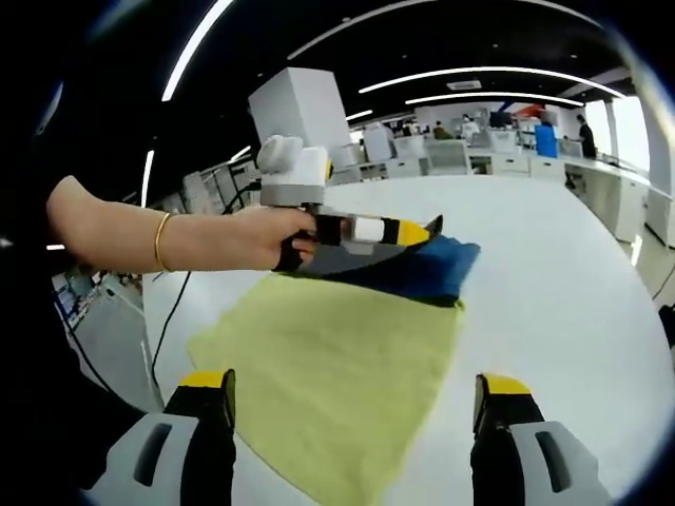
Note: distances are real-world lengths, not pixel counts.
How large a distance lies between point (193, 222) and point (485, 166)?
8.236ft

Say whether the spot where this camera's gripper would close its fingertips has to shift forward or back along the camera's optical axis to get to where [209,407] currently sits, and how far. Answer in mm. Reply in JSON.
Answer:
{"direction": "back", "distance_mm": 65}

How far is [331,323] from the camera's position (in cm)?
26.4

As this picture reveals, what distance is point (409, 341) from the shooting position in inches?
8.33

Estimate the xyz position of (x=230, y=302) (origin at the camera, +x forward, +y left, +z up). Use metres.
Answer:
(0.375, 0.224, -0.061)

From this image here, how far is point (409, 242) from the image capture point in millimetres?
201

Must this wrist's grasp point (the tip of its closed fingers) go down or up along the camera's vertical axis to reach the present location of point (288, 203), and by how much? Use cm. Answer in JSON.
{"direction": "up", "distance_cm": 11.3}

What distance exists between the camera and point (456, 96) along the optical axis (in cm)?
422.4

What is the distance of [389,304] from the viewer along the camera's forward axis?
0.268 metres

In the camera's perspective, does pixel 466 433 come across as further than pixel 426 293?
No

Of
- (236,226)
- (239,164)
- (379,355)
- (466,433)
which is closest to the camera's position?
(466,433)

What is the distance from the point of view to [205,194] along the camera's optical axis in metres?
4.419

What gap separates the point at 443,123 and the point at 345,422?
7.038 m

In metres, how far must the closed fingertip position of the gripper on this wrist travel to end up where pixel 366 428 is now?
0.071

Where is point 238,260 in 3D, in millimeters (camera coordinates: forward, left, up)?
(182, 99, 8)

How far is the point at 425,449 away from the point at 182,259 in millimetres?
250

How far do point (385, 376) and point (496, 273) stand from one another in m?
0.208

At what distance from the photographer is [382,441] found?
0.429ft

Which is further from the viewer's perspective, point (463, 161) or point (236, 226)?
point (463, 161)

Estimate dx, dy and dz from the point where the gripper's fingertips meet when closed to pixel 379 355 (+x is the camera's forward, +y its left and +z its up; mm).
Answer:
(78, -17, -28)

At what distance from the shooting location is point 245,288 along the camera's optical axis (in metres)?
0.406

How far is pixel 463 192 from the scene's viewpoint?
0.614m

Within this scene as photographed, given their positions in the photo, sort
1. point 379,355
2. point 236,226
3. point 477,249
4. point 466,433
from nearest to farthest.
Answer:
point 466,433 → point 236,226 → point 379,355 → point 477,249

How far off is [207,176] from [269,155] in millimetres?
5849

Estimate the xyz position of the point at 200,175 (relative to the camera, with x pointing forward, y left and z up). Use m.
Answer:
(4.208, 3.622, 2.296)

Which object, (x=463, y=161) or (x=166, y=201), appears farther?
(x=166, y=201)

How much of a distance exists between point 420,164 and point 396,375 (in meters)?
2.304
